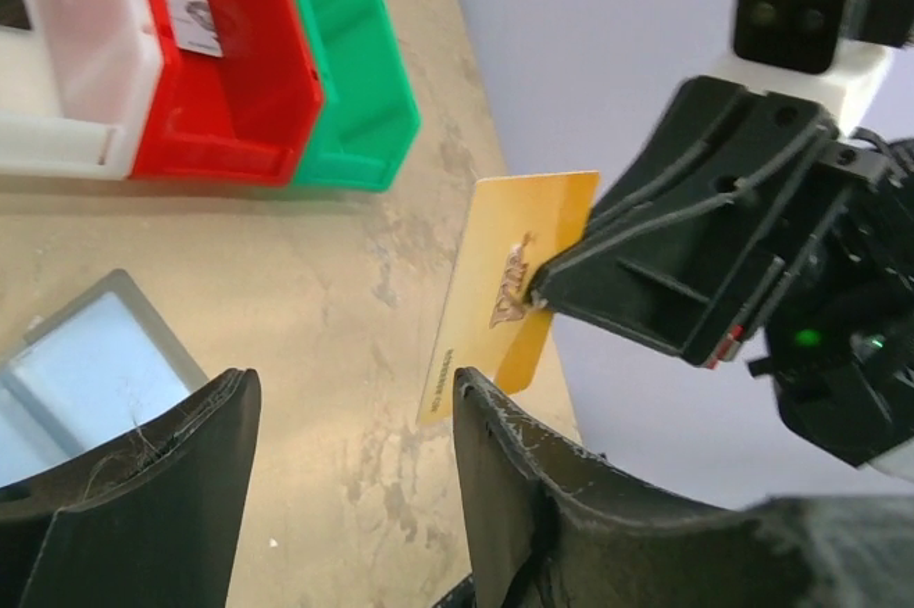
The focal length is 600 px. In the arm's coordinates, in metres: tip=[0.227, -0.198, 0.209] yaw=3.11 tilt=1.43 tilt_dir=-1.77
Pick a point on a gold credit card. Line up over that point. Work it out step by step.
Gold credit card: at (529, 208)
Where the gripper would land: (16, 481)
Offset right in the image ≈ 0.031 m
Offset up in the image ≈ 0.052 m
Image right, in the arm's axes = (cos(yaw), sin(yaw)) = (cos(3.11), sin(3.11)) = (-1.000, 0.032)
Image up, in the arm's axes = (-sin(yaw), cos(yaw)) = (-0.032, -1.000)
Move = offset right × image right + offset up × image up = 0.031 × (-1.000, 0.032) + 0.052 × (-0.032, -1.000) = (-0.033, -0.051) m
Goal = tip + move = (0.227, -0.198) + (-0.033, -0.051) = (0.194, -0.249) m
Distance to move = √((-0.033)² + (-0.051)²) = 0.061 m
Lined up before the move (within 0.02 m)? 0.061 ≥ 0.02, so no
